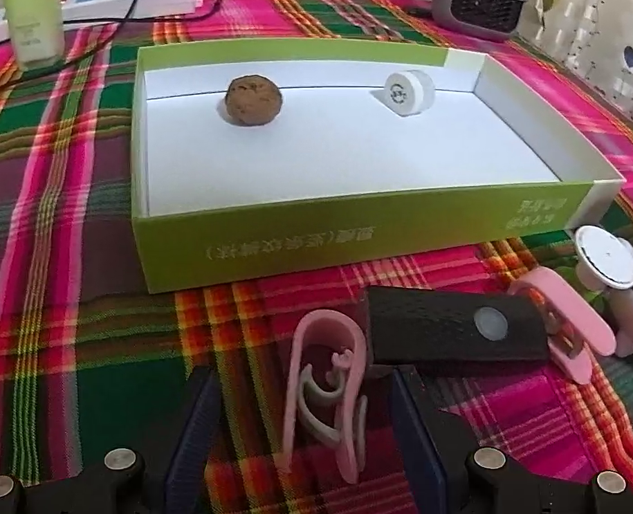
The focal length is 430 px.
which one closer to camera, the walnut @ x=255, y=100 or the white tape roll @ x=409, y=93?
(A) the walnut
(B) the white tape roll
A
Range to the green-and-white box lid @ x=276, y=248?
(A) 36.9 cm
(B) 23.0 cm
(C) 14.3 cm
C
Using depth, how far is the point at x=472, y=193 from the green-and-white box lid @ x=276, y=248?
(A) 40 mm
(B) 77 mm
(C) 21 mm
B
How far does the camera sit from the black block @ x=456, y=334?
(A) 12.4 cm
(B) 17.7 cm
A
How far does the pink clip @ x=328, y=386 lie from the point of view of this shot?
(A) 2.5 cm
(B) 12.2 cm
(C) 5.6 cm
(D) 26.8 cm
B
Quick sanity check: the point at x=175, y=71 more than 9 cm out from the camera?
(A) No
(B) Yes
B
